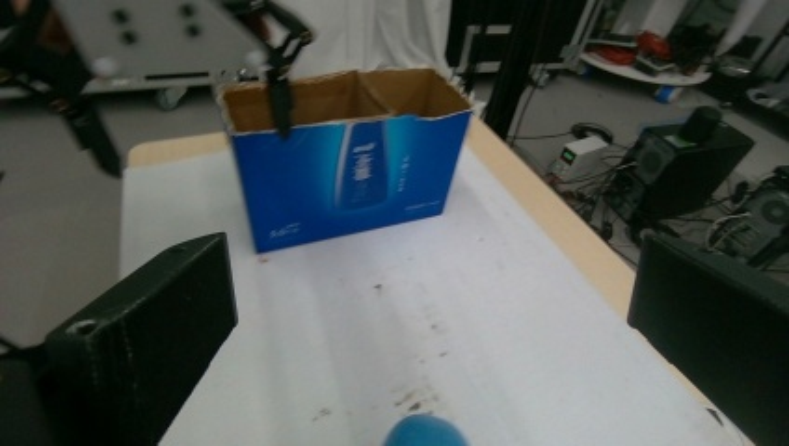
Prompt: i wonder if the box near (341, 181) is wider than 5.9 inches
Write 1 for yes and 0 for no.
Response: 1

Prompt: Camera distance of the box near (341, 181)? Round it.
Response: Maybe 43 centimetres.

